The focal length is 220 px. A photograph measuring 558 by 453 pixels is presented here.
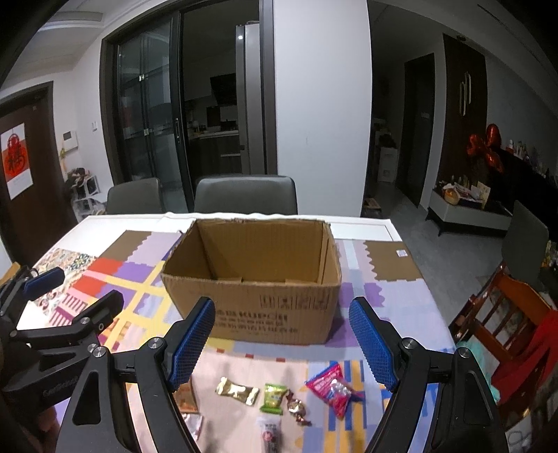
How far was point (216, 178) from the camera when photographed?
0.740 meters

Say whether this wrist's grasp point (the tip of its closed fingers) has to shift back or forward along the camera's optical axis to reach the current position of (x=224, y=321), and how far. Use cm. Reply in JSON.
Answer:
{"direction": "forward", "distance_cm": 16.0}

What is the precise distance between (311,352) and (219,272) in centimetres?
24.1

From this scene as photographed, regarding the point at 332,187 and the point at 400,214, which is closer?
the point at 332,187

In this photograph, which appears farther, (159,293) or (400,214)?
(400,214)

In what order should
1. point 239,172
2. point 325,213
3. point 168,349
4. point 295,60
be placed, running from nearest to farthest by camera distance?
point 168,349 → point 295,60 → point 325,213 → point 239,172

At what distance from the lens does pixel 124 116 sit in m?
1.275

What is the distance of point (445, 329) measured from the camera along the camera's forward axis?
30.3cm

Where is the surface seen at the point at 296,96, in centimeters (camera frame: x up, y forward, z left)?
(86.2, 108.2, -8.4)

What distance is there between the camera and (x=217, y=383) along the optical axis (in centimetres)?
26.1

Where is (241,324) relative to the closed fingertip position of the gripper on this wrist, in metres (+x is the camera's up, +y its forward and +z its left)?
(-0.086, 0.161, 0.059)

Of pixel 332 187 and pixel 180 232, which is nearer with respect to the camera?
pixel 180 232

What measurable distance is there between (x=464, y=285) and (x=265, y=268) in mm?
1779

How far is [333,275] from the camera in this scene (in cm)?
27.8

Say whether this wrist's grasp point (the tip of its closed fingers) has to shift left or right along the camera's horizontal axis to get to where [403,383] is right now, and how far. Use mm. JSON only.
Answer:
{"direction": "right", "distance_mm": 42}

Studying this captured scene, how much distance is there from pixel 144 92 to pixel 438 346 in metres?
2.163

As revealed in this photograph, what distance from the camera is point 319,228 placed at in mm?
354

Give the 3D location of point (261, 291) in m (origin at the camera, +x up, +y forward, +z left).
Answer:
(-0.059, 0.241, 0.023)

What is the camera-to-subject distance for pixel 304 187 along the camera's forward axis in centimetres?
141.8

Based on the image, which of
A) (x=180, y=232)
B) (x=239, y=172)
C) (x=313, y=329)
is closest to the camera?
(x=313, y=329)

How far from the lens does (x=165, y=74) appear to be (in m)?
1.090

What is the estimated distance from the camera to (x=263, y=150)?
1.375 meters

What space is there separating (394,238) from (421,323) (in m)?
0.304

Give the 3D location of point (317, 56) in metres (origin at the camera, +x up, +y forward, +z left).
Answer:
(1.086, 0.916, -0.209)

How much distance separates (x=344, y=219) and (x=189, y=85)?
3.692 metres

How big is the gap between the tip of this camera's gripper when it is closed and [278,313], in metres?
0.147

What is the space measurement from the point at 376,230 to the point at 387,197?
2.433 meters
